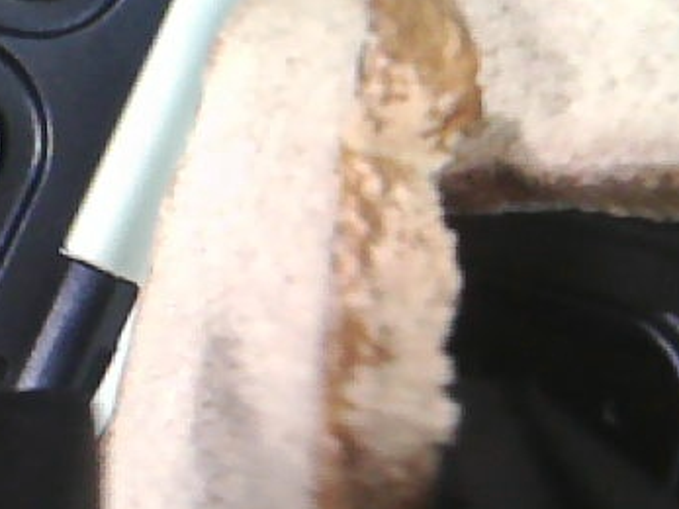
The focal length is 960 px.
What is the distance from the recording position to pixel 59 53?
0.688 ft

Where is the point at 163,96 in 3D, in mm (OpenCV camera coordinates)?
(-41, -37, 221)

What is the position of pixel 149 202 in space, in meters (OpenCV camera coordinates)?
(-0.044, -0.012, 0.222)

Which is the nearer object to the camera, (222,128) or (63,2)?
(222,128)

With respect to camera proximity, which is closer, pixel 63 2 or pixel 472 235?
pixel 472 235

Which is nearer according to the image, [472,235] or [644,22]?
[644,22]

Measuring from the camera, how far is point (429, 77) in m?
0.105

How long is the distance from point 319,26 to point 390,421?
4.6 cm

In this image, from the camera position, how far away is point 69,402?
4.10 inches

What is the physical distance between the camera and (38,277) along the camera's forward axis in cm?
21.4

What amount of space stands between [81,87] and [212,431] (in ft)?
0.413

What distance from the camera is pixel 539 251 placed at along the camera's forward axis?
0.152m

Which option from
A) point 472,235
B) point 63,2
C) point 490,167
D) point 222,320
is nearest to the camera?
point 222,320

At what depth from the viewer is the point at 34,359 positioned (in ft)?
0.709

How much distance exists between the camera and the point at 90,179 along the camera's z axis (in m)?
0.217

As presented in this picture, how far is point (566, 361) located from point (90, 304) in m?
0.117

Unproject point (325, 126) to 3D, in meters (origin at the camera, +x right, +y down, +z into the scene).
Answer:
(-0.001, -0.014, 0.104)

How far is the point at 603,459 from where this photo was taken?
0.093 meters

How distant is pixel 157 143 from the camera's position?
221mm

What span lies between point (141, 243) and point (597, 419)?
4.67 inches

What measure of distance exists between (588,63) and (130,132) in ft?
0.390

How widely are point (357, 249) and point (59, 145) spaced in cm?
13.4

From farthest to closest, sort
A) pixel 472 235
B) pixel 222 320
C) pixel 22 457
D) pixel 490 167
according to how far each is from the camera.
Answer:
pixel 472 235
pixel 490 167
pixel 222 320
pixel 22 457
